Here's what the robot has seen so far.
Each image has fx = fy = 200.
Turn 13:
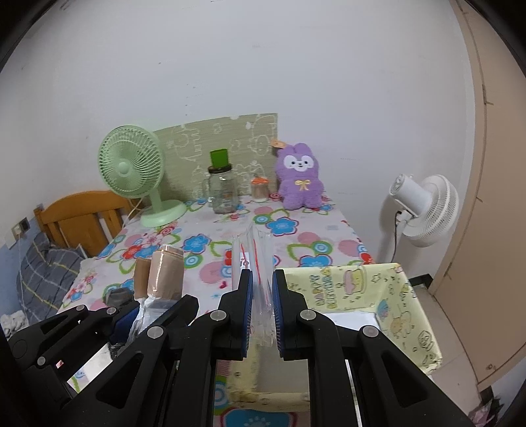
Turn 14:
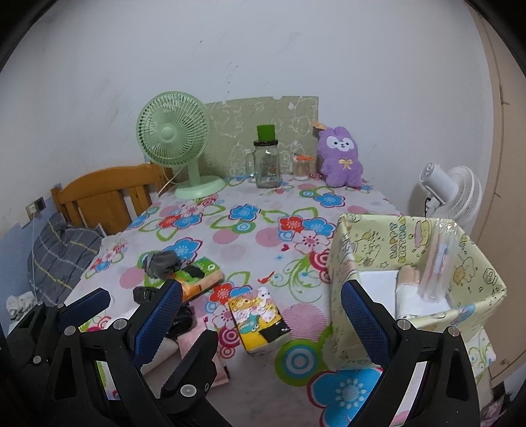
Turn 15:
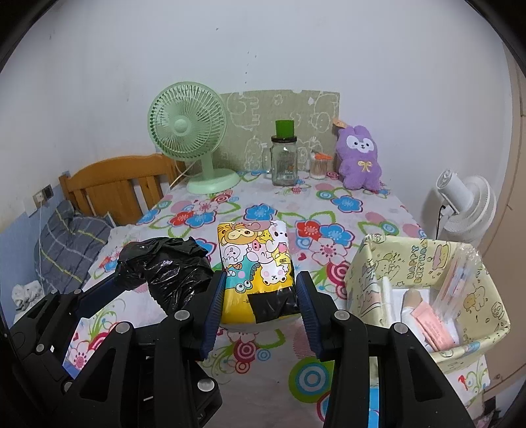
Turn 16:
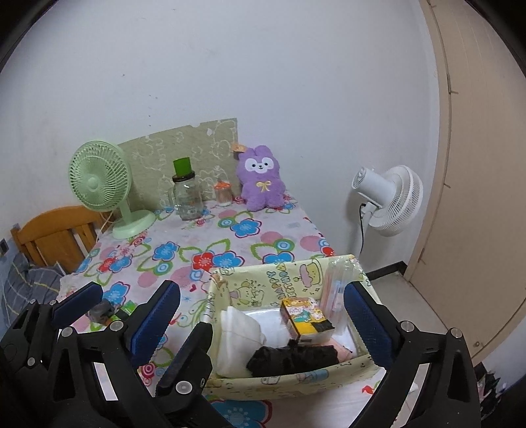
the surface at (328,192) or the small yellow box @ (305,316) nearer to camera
small yellow box @ (305,316)

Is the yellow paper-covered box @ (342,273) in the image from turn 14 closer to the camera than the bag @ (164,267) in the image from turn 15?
No.

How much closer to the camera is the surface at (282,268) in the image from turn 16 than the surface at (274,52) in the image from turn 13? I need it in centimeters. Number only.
21.6

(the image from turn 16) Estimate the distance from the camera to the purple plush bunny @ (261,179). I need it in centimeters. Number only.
60.1

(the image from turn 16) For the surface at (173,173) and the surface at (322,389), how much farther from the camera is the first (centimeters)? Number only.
49.6

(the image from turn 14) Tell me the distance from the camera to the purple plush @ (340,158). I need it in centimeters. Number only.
54.9

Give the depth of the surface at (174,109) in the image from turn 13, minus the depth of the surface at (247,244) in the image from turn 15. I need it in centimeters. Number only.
43.5

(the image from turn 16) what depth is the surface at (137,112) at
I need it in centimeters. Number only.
52.2

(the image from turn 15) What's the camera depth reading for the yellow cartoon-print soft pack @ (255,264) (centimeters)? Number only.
12.1

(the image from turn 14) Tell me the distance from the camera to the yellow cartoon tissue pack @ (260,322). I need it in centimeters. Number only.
20.0

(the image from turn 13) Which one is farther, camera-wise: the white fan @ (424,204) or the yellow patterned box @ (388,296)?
white fan

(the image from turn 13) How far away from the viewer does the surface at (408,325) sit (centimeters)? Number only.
16.2

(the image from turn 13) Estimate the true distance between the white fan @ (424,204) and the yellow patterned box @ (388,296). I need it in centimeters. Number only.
53.2

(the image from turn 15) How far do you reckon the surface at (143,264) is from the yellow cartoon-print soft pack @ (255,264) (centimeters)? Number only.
7.8

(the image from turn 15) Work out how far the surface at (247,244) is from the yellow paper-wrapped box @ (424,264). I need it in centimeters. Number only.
24.4

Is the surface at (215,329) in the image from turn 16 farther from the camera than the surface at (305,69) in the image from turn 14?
No.

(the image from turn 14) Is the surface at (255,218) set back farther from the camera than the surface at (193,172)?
No.

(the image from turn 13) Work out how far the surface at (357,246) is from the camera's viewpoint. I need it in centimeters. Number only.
41.4

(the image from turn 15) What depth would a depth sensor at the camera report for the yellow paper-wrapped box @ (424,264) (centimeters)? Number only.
20.4

